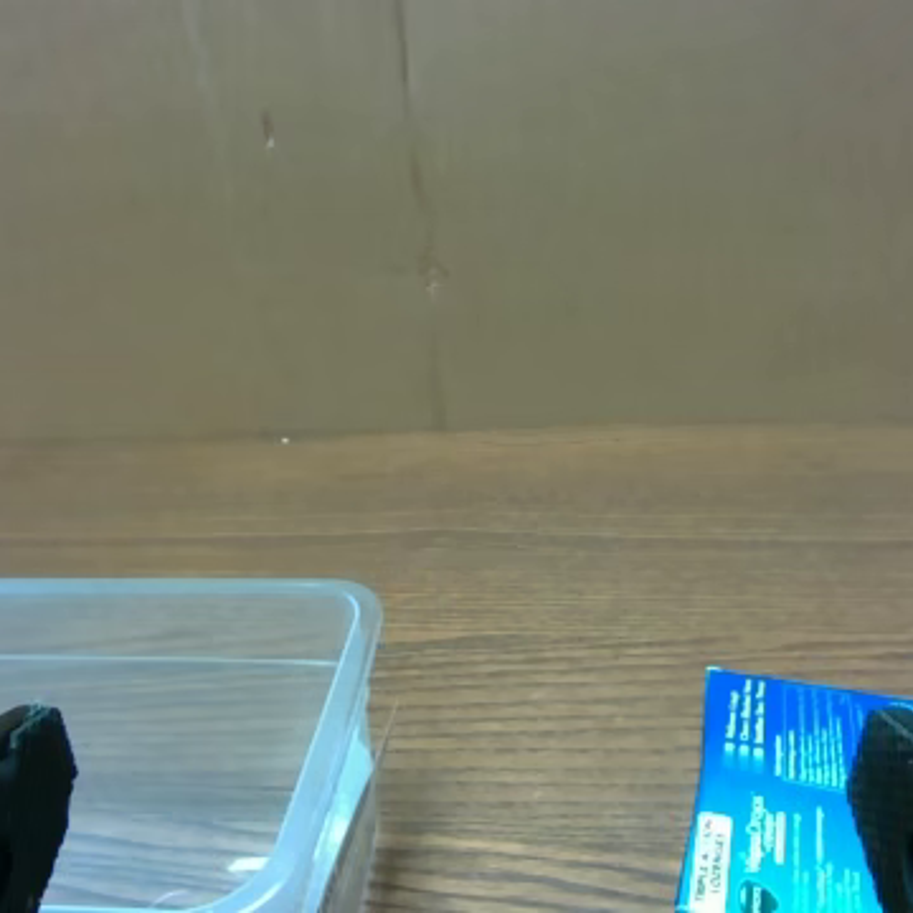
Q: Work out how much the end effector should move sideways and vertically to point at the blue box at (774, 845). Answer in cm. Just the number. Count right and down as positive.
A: 10, 15
